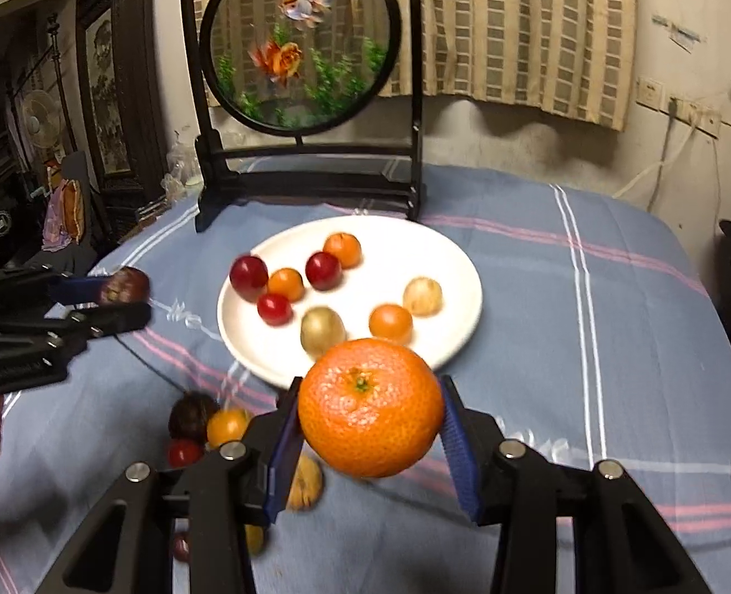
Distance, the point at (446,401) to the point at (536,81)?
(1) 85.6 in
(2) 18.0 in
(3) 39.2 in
3

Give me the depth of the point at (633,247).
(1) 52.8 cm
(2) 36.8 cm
2

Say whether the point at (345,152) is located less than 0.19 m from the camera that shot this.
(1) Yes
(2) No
2

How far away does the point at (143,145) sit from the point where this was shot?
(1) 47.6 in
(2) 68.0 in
1

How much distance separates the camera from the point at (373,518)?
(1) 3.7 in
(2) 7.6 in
2

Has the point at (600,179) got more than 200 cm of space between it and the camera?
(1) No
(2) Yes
1

